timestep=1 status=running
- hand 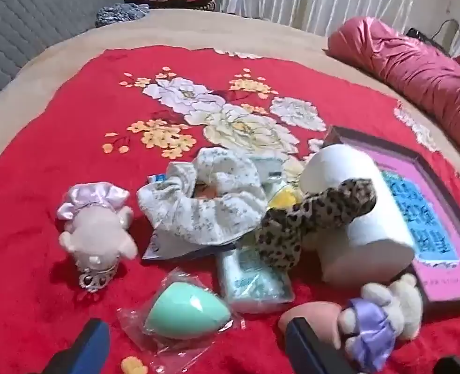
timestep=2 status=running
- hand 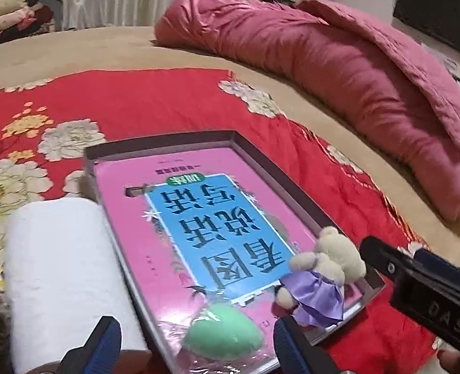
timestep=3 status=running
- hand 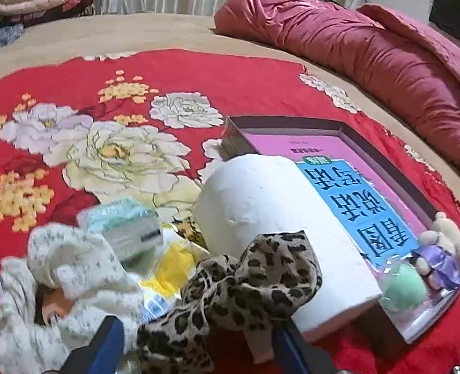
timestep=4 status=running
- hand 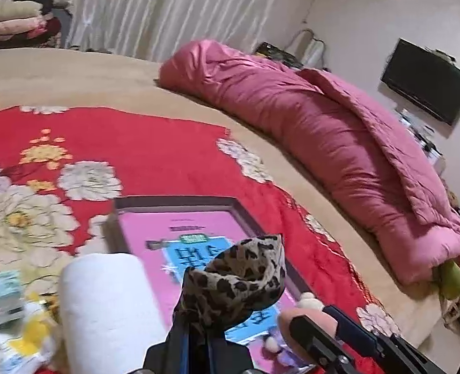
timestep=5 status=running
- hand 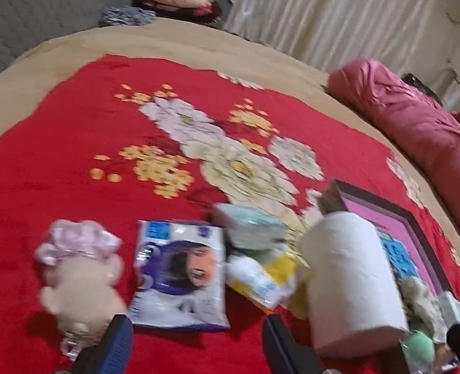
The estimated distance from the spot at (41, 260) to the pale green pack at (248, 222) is 17.6cm.
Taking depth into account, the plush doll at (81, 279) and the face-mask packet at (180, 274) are 7.5cm apart.
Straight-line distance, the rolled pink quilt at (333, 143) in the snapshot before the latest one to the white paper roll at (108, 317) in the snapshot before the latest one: 79.3cm.
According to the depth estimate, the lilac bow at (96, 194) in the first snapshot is 23.7cm from the camera.
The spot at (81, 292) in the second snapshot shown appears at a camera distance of 14.3cm.
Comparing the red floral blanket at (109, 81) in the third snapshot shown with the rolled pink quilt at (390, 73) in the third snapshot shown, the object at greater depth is the rolled pink quilt.
